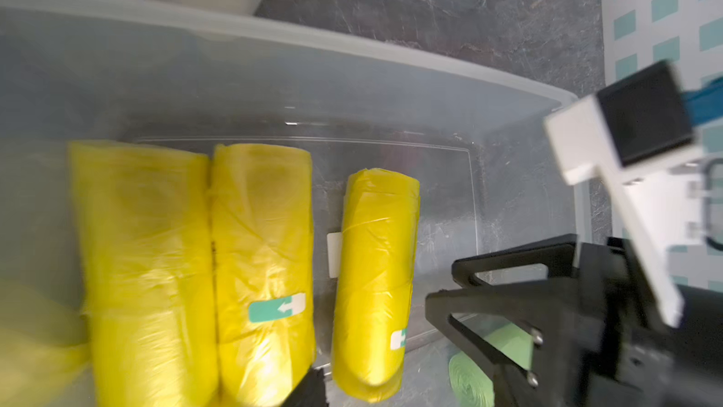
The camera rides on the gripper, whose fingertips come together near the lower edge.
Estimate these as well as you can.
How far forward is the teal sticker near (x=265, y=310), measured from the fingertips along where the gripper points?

5.2 cm

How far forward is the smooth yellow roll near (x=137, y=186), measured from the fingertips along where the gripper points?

5.8 cm

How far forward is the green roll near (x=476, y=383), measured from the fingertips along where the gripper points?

9.7 cm

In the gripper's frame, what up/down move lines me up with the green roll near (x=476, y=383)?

13.1 cm down

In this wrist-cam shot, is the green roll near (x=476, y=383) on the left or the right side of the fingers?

right

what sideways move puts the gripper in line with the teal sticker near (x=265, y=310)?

6.8 cm left

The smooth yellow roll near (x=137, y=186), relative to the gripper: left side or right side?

left

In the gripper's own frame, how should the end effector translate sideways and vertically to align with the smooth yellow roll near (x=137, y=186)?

11.3 cm left, 4.0 cm up

